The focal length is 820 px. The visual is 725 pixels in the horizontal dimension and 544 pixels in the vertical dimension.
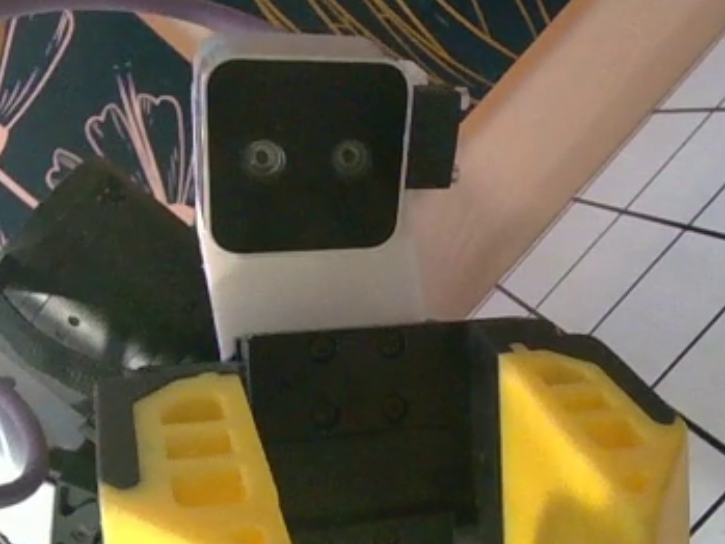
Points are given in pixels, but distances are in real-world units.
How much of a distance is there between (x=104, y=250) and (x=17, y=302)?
3.0 cm

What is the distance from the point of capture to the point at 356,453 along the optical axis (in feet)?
0.60

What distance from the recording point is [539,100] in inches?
29.56

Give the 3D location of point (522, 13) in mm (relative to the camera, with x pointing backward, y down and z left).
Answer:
(-740, -228, -142)

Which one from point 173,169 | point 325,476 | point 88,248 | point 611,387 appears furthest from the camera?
point 173,169

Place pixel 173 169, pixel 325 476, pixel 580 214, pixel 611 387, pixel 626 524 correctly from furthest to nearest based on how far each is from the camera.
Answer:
pixel 173 169 → pixel 580 214 → pixel 325 476 → pixel 611 387 → pixel 626 524

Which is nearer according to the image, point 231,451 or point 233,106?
point 231,451

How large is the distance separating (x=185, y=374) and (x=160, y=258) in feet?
0.32

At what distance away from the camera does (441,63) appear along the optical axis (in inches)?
29.16

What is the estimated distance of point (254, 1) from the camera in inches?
28.29

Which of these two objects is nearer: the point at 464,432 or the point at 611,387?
the point at 611,387

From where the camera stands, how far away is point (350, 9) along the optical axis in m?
0.73

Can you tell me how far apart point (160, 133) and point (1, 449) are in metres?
0.47

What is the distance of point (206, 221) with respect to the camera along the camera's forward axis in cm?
17.7

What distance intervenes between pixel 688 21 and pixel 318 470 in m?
0.70

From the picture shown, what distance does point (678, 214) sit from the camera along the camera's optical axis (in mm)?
533

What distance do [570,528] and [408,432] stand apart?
0.05 meters

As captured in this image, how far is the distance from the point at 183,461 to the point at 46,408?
18.2 centimetres

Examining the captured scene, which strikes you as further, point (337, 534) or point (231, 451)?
point (337, 534)

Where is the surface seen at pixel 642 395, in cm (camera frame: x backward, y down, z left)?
(-15.5, 2.4, -5.5)

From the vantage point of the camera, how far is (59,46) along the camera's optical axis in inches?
27.86

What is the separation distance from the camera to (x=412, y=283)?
19.2 cm

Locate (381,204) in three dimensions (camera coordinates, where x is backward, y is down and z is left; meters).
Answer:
(-0.183, -0.015, -0.004)
